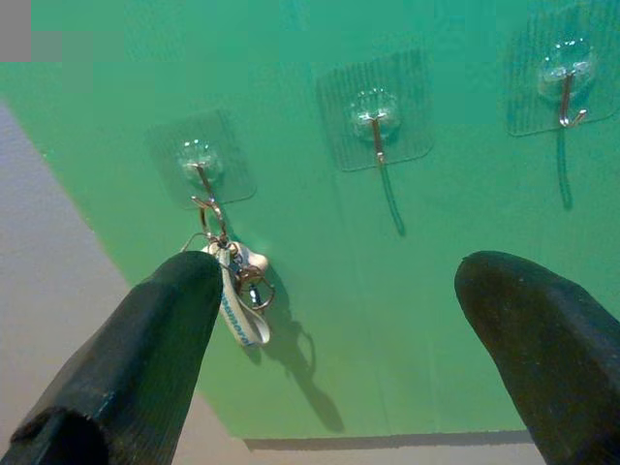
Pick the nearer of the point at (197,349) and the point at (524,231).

The point at (197,349)

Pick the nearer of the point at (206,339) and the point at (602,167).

The point at (206,339)

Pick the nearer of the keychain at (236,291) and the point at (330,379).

The keychain at (236,291)

